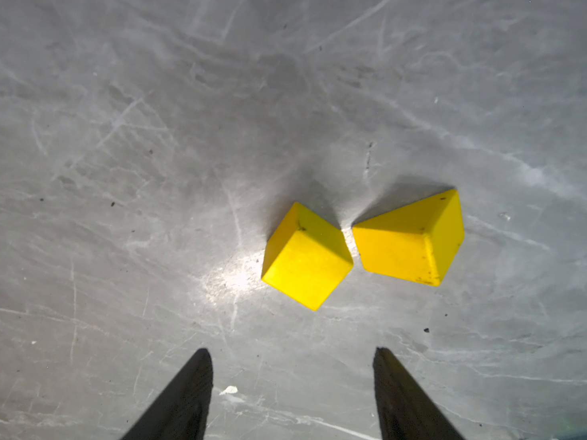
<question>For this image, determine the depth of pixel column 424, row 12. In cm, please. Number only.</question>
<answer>10.6</answer>
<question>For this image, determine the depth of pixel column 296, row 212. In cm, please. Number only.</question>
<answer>12.6</answer>
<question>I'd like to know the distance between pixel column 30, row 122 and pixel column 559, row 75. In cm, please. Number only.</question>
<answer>23.8</answer>
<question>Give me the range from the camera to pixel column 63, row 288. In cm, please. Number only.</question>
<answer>15.7</answer>
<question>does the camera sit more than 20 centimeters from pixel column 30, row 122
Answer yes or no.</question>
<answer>No.</answer>
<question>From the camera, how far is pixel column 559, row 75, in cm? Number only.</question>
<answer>11.5</answer>
